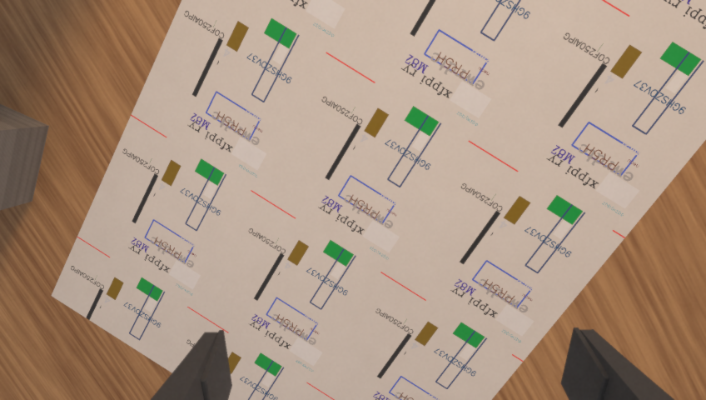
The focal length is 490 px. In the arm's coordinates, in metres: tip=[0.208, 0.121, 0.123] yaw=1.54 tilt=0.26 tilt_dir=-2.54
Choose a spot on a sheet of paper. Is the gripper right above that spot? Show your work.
Sheet of paper: pixel (384, 185)
Spot straight below the gripper: (413, 237)
Gap right in the picture ~ -0.014 m
Gap up in the picture ~ 0.023 m
Picture right, in the arm's axes = (cos(yaw), sin(yaw)) = (cos(1.54), sin(1.54)) = (0.031, 1.000)
Picture up, in the arm's axes = (-sin(yaw), cos(yaw)) = (-1.000, 0.031)
Move = gap right * picture right + gap up * picture up = -0.014 * (0.031, 1.000) + 0.023 * (-1.000, 0.031) = (-0.023, -0.013) m
Target = tip + move = (0.208, 0.121) + (-0.023, -0.013) = (0.185, 0.108) m
Length of the move = sqrt((-0.023)**2 + (-0.013)**2) = 0.026 m
Lined up (within 0.02 m)? 0.026 >= 0.02, so no
